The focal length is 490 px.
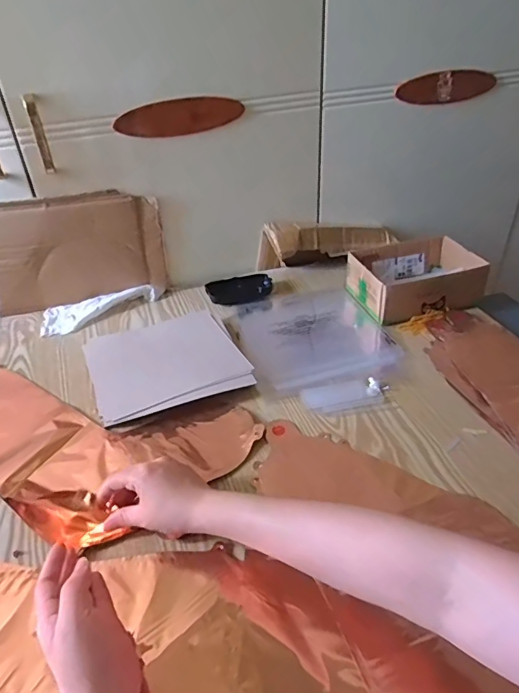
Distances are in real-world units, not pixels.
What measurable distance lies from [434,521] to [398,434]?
0.374 ft

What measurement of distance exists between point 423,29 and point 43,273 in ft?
3.63

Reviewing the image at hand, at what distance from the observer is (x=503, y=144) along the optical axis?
2.995ft

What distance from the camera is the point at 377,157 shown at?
1094 mm

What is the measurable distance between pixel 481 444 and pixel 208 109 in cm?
60.7

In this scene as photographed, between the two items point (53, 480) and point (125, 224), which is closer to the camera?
point (53, 480)

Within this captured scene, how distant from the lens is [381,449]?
1.868ft

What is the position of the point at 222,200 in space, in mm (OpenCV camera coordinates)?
(-66, -265, 880)

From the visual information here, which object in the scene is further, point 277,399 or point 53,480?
point 277,399

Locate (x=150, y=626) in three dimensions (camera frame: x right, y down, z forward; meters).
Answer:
(-0.092, 0.238, 0.413)

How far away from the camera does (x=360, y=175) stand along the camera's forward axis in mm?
1160

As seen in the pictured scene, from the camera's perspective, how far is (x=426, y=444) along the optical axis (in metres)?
0.57

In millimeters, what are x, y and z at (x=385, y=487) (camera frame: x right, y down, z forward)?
(137, 153, 528)

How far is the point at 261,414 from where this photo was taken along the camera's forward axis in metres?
0.62

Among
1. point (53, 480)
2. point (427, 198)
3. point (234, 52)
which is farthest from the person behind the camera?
point (427, 198)

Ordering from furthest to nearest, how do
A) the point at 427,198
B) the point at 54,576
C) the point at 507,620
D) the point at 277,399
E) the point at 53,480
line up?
the point at 427,198, the point at 277,399, the point at 53,480, the point at 54,576, the point at 507,620

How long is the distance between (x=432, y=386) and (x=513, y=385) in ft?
0.34

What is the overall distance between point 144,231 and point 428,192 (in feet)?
2.22

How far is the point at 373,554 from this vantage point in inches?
13.91

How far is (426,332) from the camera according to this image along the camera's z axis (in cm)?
74.4

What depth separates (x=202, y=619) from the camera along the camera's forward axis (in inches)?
16.34

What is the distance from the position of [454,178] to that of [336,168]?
0.27 meters

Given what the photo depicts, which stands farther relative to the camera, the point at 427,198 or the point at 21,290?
the point at 427,198
